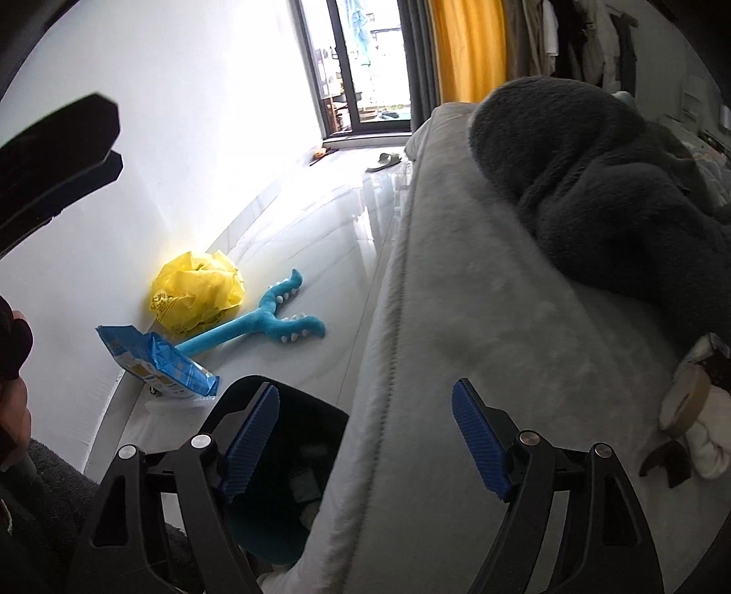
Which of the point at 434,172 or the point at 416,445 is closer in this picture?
the point at 416,445

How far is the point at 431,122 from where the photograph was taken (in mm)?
689

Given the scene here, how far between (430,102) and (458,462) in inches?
71.25

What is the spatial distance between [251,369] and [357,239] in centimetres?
61.1

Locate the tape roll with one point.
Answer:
(685,397)

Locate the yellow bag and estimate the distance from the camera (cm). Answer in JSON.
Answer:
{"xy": [196, 292], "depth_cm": 78.0}

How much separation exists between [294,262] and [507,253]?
0.88 m

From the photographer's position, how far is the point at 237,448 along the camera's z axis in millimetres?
71

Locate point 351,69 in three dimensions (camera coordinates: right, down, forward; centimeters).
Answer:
(-10.7, -175.9, 151.5)

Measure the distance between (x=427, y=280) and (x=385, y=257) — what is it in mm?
730

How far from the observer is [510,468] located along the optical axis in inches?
2.50

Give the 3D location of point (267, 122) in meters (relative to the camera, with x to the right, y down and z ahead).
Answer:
(-0.555, -1.044, 1.260)

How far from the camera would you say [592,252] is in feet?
0.54

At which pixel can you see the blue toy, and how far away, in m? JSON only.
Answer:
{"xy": [269, 320], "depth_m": 0.773}

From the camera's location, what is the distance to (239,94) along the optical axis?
99.0cm

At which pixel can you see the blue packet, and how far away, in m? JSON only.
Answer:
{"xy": [155, 366], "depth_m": 0.477}

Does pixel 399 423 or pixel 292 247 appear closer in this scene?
pixel 399 423

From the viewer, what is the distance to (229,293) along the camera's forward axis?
0.83 m

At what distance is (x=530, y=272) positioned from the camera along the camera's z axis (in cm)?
20.8

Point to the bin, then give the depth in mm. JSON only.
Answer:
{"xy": [293, 457], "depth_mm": 525}

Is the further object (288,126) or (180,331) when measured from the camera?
(288,126)

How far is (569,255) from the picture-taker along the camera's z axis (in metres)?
0.18
